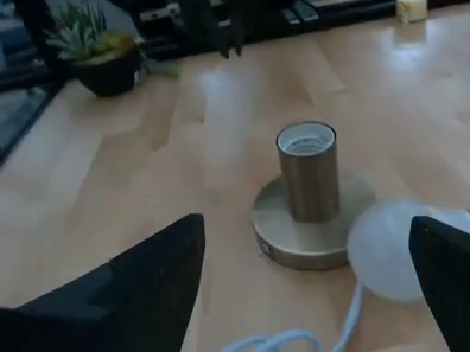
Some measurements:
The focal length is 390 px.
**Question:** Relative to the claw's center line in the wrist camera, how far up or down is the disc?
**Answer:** 8.7 centimeters down

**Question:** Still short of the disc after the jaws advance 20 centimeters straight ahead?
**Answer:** No

